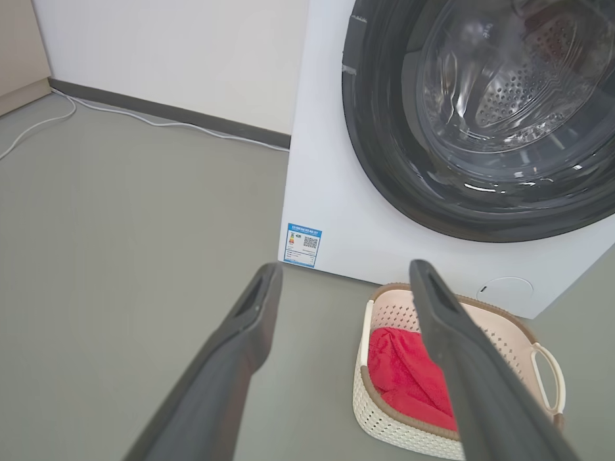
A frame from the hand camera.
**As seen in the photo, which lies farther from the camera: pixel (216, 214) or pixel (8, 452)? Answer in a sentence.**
That would be pixel (216, 214).

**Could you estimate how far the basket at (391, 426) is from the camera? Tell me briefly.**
0.413m from the camera.

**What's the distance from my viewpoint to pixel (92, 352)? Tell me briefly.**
0.571m or so.

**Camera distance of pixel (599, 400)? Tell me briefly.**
Depth: 0.570m.

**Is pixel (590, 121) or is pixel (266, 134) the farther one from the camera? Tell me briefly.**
Probably pixel (266, 134).

